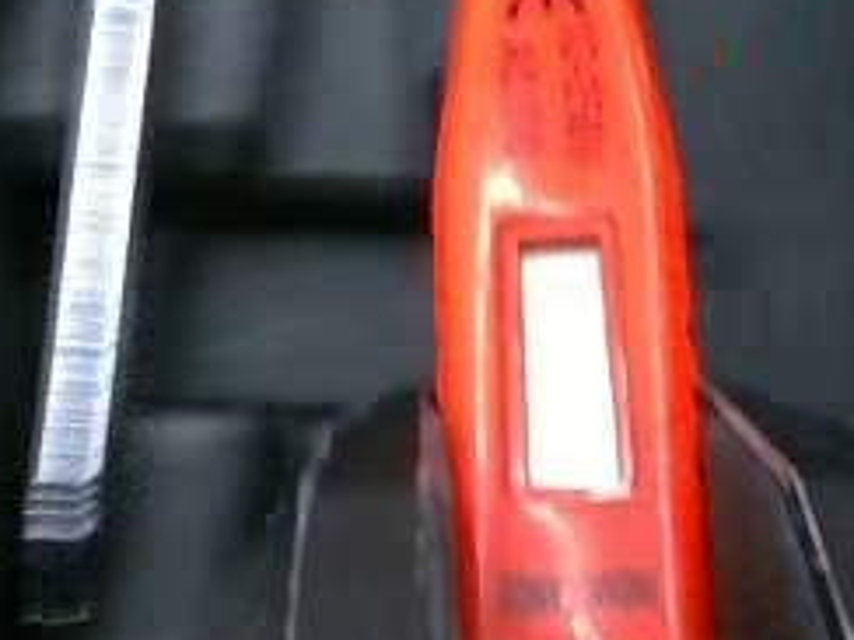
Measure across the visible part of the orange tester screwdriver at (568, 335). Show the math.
True span ≈ 1.7 cm
Edge pixels: (440, 341), (688, 331)
Apparent span = √((688 − 440)² + (341 − 331)²) = 248 px
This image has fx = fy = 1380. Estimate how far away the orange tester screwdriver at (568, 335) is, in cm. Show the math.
Depth = focal length × true span / apparent span = 1380 × 1.7 / 248 = 9.5 cm
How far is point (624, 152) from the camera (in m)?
0.096
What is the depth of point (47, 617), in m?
0.126
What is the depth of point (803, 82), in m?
0.142
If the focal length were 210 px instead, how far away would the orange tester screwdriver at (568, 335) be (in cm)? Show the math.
Depth = focal length × true span / apparent span = 210 × 1.7 / 248 = 1.4 cm
